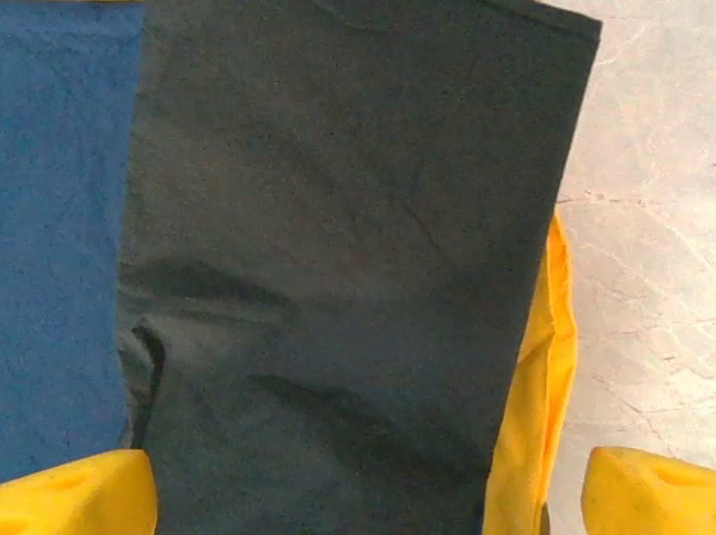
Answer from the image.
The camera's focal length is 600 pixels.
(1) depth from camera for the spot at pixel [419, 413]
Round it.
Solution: Approx. 14 cm
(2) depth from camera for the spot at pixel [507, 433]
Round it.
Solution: Approx. 15 cm
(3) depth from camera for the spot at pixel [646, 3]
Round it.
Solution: Approx. 17 cm
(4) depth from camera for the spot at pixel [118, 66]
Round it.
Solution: Approx. 17 cm
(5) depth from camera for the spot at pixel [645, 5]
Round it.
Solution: Approx. 17 cm
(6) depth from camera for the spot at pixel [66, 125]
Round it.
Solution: Approx. 18 cm
